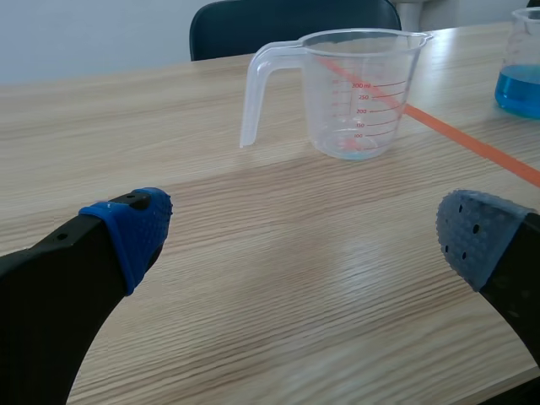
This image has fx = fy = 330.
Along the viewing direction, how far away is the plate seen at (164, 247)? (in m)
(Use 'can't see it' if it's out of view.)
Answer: can't see it
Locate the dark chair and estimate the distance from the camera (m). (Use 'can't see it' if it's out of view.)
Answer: (292, 21), 0.663 meters
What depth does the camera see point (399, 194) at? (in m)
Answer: I'd estimate 0.239 meters.
